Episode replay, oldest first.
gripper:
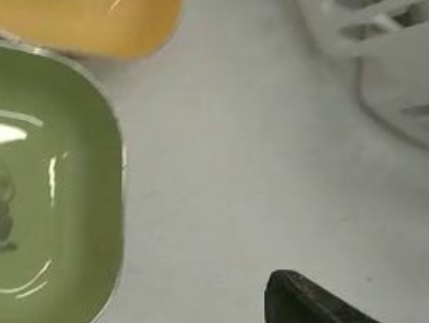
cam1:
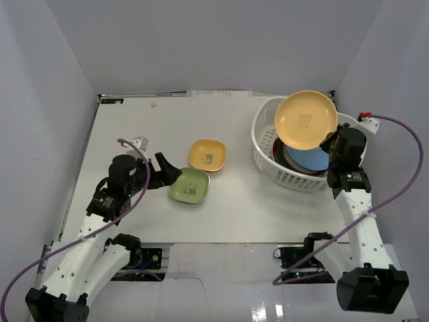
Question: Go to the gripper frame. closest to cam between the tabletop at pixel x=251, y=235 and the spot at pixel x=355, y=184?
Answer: The tabletop at pixel x=251, y=235.

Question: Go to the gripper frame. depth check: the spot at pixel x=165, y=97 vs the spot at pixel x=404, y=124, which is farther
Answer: The spot at pixel x=404, y=124.

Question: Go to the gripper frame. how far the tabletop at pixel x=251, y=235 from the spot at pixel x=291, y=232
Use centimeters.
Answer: 3.8 cm.

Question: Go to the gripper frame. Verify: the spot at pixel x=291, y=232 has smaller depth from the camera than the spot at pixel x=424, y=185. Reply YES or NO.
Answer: YES.

